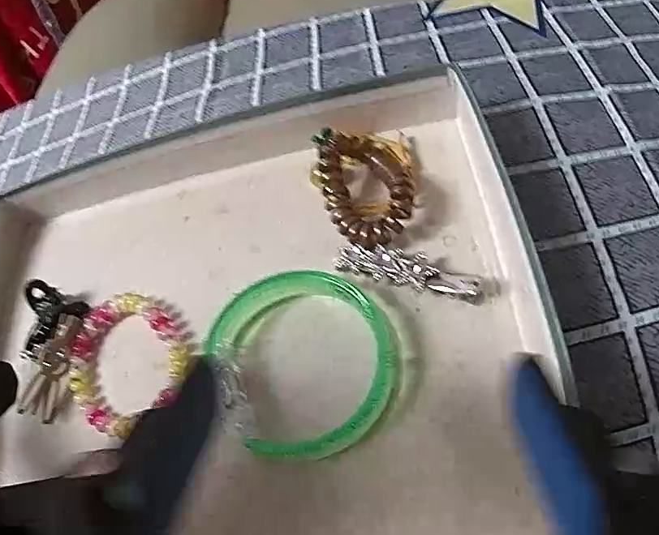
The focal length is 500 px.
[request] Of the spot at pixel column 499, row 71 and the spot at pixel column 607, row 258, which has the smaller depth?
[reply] The spot at pixel column 607, row 258
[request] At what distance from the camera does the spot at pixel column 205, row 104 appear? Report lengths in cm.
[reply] 30.8 cm
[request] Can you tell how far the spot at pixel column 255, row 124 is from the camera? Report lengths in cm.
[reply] 24.2 cm
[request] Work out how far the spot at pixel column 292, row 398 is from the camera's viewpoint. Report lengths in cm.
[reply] 18.9 cm
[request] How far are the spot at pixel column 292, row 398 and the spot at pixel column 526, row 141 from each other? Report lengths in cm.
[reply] 16.2 cm
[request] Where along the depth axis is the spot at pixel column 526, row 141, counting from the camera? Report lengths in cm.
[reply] 22.6 cm
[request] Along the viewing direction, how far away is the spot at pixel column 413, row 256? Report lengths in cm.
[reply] 20.2 cm
